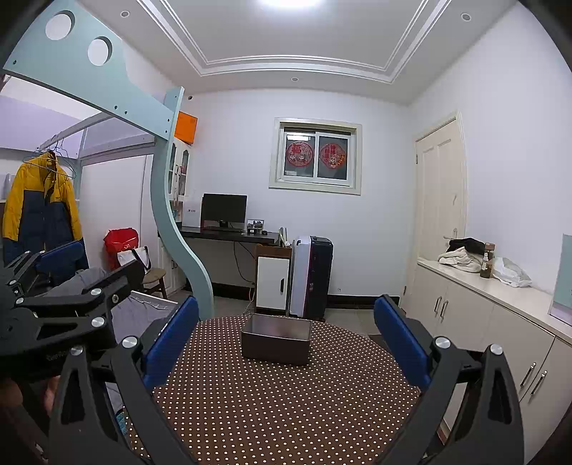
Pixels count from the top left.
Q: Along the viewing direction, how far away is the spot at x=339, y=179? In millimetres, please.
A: 2396 mm
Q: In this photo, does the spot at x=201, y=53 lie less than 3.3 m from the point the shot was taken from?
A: Yep
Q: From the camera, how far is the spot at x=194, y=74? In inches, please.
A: 72.9 in
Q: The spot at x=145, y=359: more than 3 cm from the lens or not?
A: Yep
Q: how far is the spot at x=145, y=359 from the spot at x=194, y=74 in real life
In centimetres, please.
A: 274.3 cm
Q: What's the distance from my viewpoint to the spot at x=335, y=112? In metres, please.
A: 2.242 m
